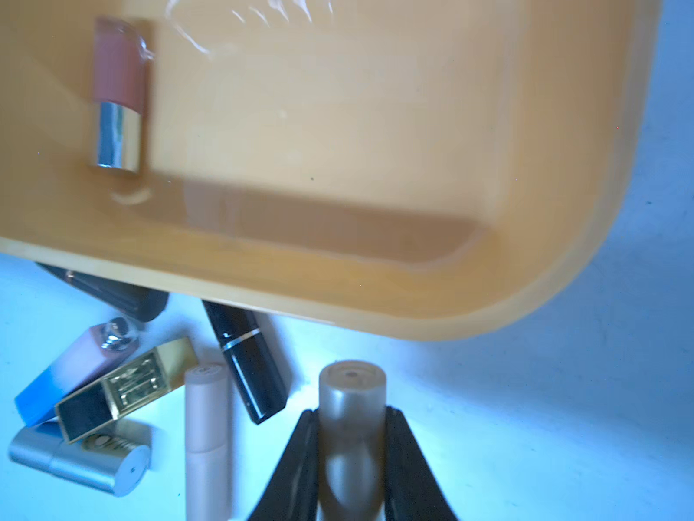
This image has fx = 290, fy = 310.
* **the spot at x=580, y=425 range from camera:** 128 millimeters
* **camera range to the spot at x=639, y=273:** 124 millimeters
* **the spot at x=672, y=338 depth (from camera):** 122 millimeters
